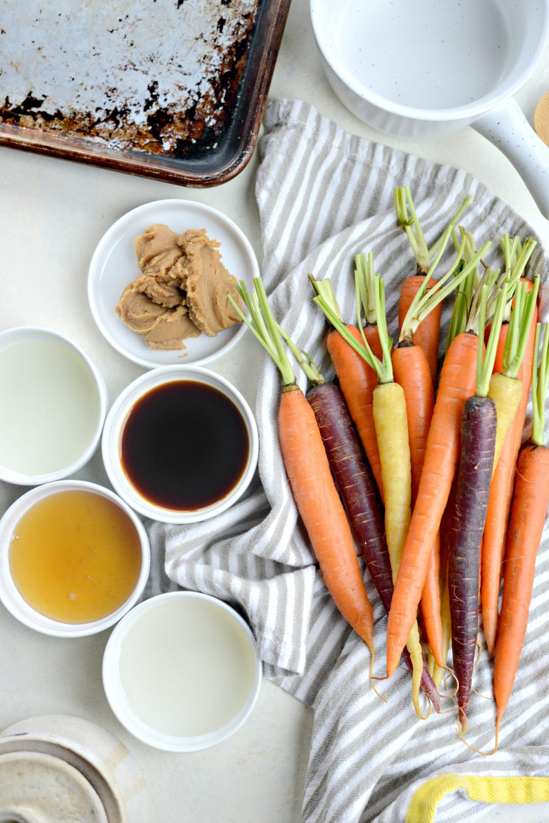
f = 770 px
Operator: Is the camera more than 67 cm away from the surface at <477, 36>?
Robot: No.
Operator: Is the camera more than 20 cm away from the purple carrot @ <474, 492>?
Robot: Yes.
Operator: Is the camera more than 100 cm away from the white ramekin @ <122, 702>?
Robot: No.
